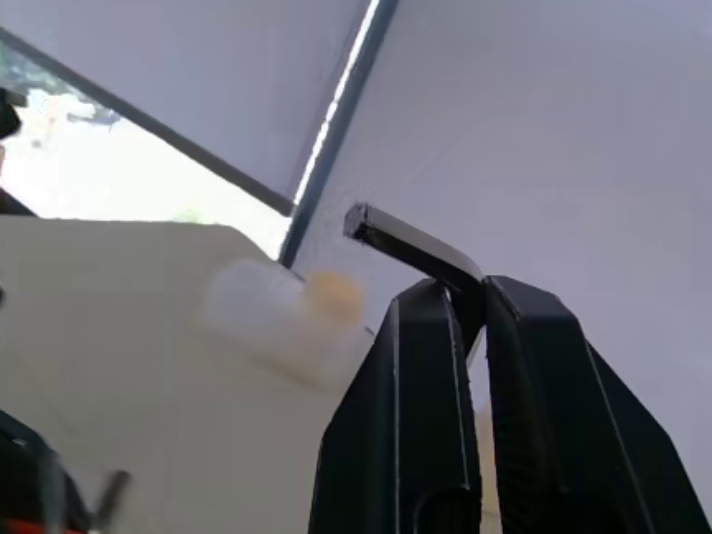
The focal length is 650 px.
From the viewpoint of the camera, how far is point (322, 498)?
2.46 inches

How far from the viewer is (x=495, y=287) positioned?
92 mm

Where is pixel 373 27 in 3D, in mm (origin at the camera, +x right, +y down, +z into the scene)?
(27, -351, 947)

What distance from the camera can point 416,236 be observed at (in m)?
0.100

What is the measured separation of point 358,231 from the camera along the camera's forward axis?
101 mm

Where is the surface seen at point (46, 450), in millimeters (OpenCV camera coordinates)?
(-70, 42, 148)

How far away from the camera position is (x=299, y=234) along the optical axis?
1079 mm

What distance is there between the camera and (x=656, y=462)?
6.4 centimetres

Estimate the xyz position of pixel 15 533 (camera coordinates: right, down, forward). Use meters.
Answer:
(-0.064, 0.050, 0.122)

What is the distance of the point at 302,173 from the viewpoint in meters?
1.028

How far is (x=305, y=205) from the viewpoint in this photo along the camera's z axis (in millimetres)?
1055

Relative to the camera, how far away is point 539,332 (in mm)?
76
